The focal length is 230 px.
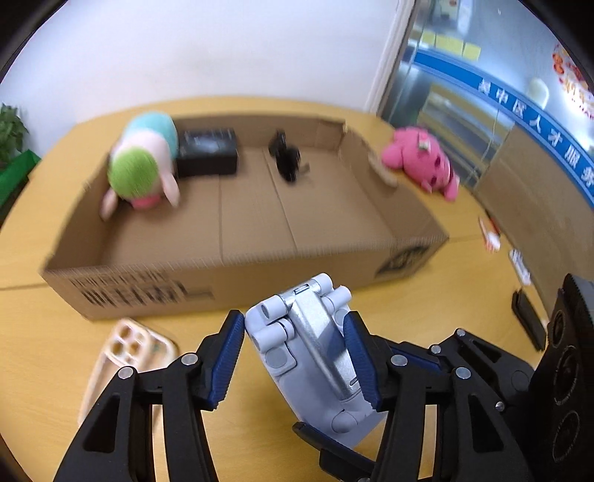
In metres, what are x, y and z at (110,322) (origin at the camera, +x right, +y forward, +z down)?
(-0.199, 0.180, 0.073)

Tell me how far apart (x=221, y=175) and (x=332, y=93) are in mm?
794

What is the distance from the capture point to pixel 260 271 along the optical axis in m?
0.178

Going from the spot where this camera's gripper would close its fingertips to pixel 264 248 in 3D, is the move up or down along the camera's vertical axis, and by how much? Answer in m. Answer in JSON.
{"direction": "up", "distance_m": 0.043}

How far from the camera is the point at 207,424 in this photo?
15.8cm

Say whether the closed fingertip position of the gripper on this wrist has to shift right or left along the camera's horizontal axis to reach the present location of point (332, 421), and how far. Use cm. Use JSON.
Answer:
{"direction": "right", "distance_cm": 2.2}

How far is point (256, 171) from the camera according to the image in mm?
377

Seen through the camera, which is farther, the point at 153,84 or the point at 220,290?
the point at 153,84

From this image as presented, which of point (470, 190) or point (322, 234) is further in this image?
point (470, 190)

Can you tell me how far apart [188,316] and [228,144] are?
0.910 ft

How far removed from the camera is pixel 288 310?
0.123 meters

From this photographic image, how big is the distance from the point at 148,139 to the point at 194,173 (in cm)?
10.7

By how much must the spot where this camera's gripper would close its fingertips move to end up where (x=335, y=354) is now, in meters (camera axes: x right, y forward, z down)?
(0.023, -0.016, 0.019)

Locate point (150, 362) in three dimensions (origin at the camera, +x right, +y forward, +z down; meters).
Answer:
(-0.138, 0.171, 0.103)

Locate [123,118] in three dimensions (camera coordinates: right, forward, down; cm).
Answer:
(-58.3, 50.4, -47.0)

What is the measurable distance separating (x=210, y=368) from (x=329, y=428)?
0.081m

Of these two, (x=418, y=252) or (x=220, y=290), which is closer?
(x=220, y=290)

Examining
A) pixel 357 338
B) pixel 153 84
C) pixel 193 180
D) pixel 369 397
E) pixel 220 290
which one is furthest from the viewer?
pixel 153 84

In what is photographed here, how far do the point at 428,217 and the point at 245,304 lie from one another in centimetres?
26.4

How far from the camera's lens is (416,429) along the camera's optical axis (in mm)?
42

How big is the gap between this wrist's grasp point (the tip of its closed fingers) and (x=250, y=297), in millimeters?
90

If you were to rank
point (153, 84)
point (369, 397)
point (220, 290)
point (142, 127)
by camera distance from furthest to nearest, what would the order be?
point (153, 84)
point (142, 127)
point (220, 290)
point (369, 397)

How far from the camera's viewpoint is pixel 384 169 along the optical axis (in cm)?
33.9

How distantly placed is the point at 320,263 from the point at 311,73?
0.907 meters

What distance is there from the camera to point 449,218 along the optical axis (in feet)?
1.448

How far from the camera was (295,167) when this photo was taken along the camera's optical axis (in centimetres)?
35.4

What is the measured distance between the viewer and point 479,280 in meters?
0.338
